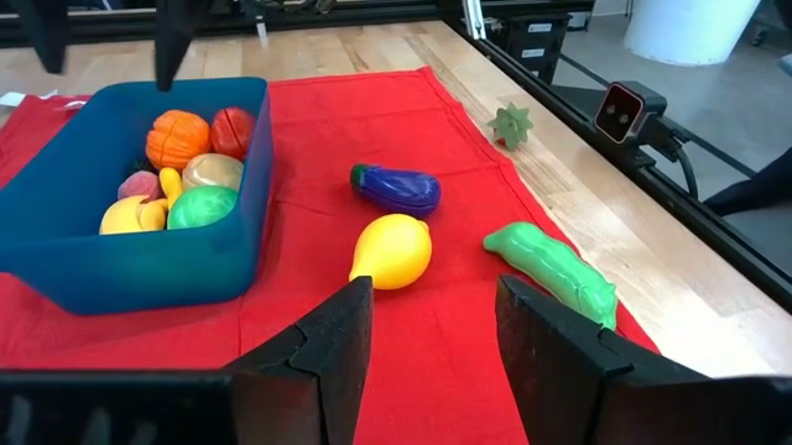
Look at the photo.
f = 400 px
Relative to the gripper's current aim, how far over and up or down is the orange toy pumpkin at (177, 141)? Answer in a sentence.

Lining the jaws up with the orange toy pumpkin at (177, 141) requires a translation of 0.178m left and 0.014m up.

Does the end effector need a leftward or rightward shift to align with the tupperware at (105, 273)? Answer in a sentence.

Relative to the gripper, the tupperware at (105, 273) is on the left.

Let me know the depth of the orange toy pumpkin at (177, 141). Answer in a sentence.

From the viewpoint of this photo, the orange toy pumpkin at (177, 141) is 0.299m away.

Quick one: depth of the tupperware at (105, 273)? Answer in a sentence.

The range from the camera to the tupperware at (105, 273) is 0.203m.

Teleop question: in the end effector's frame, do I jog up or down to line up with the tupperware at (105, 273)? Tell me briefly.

Go down.

